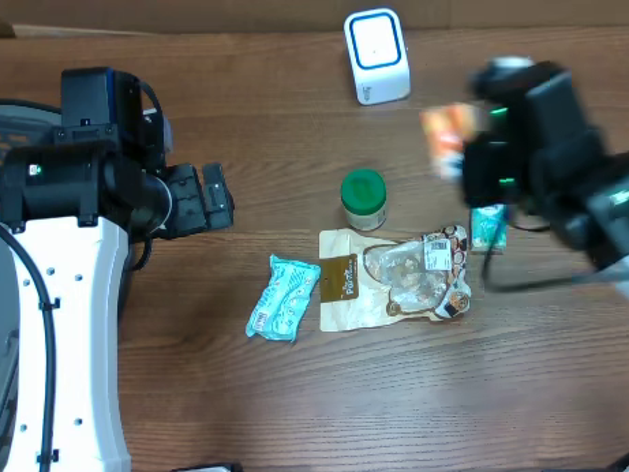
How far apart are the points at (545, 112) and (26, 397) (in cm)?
39.7
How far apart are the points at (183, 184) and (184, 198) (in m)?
0.014
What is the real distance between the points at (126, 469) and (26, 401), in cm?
7.8
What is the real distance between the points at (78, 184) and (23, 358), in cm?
11.8
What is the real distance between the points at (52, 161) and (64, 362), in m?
0.138
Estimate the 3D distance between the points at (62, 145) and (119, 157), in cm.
3.8
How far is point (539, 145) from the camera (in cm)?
48.0
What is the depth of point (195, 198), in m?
0.610
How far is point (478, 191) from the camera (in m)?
0.594
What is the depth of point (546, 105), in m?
0.455
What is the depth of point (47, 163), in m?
0.426
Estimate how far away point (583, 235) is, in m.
0.435
